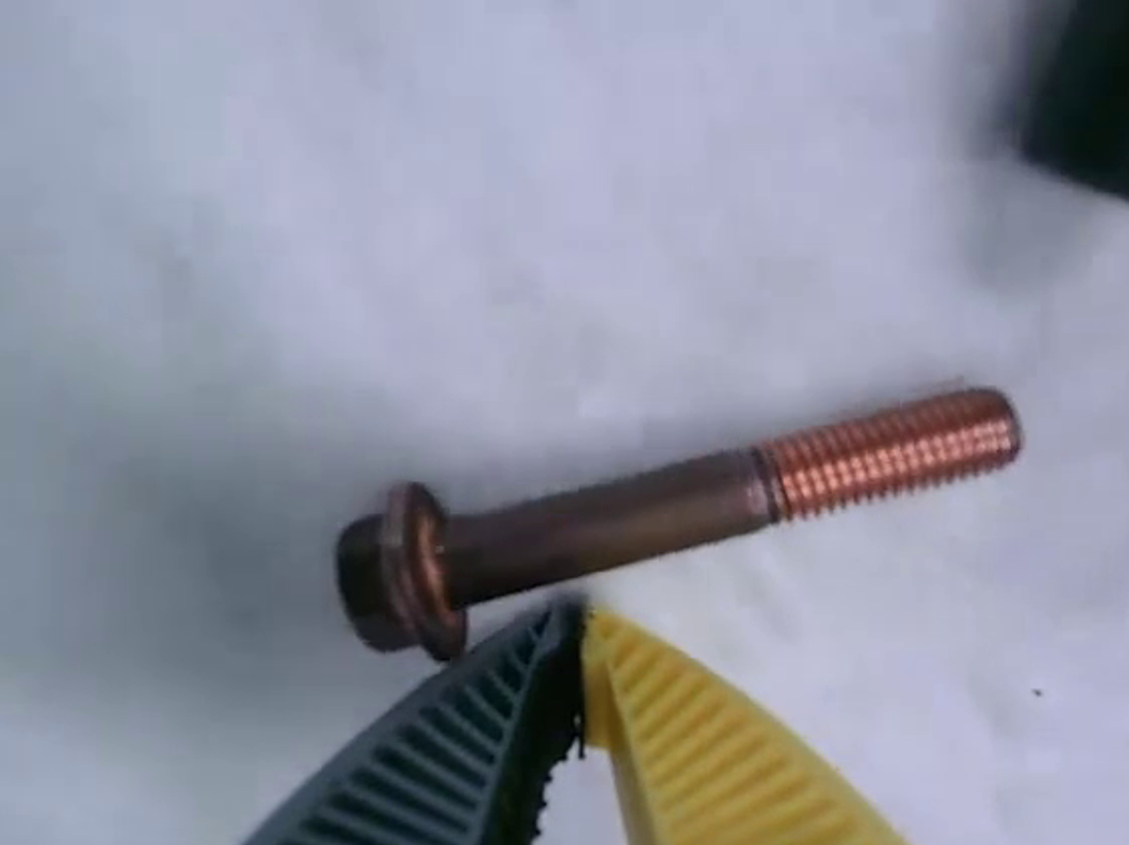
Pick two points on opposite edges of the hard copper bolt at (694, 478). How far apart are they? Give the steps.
True size ~ 7.3 cm
Opposite edges: (342, 601), (940, 393)
Size in the image = sqrt((940 - 342)**2 + (601 - 393)**2) = 633 px
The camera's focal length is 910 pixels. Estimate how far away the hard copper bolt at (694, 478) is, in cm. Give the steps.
Distance from the camera = focal length * true size / size in the image = 910 * 7.3 / 633 = 10.5 cm
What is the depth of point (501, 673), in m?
0.110
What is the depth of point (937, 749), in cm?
13.2
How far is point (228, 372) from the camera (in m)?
0.097
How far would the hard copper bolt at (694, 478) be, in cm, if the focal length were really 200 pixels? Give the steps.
Distance from the camera = focal length * true size / size in the image = 200 * 7.3 / 633 = 2.3 cm
